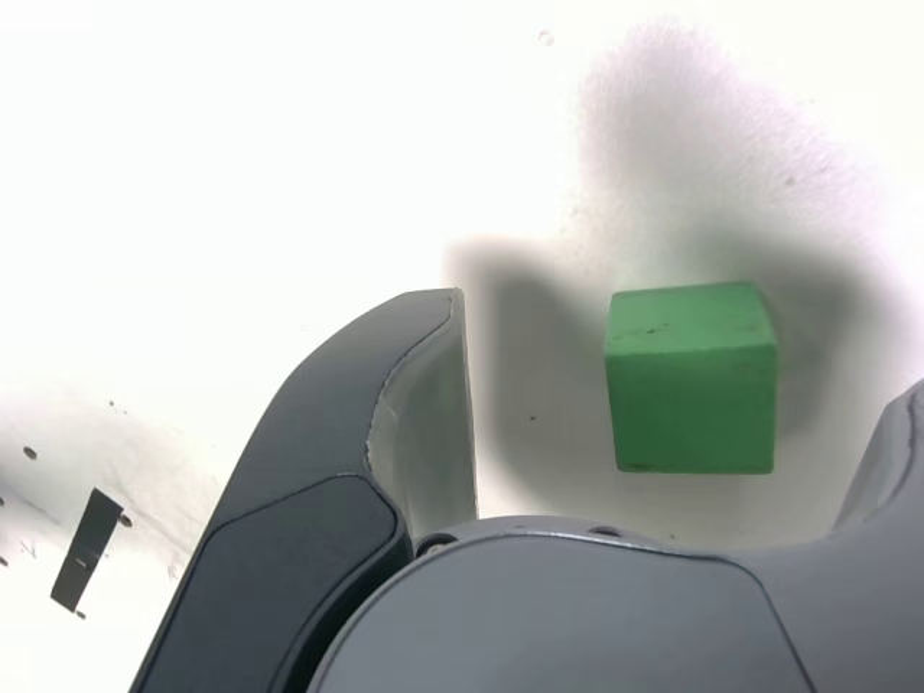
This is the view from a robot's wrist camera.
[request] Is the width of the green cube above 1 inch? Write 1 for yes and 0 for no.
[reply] 1
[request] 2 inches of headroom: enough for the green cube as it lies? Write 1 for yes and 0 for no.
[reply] 1
